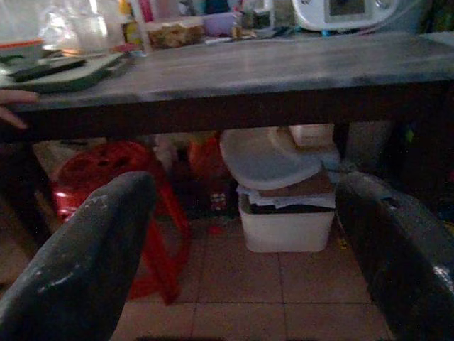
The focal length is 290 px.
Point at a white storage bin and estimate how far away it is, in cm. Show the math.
Pixel: (274, 232)
Edge pixels: (241, 222), (328, 236)
Size in pixels = √((328 − 241)² + (236 − 222)²) = 88 px
Physical size ≈ 29.4 cm
Depth = focal length × physical size ÷ size in pixels = 290 × 29.4 ÷ 88 = 96.9 cm
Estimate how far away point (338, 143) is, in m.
1.186
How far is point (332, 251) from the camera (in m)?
1.023
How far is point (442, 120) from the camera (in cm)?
51.7
